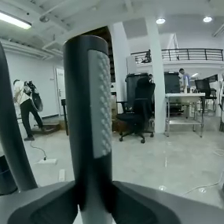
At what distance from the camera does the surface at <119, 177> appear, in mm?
about 1097 mm
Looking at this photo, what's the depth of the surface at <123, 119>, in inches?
about 85.2 in
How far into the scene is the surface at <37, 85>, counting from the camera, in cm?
about 369.9 cm
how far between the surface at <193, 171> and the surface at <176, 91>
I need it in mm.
about 2105 mm
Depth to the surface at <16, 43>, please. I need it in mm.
about 2412 mm
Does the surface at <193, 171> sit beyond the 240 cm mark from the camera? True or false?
false
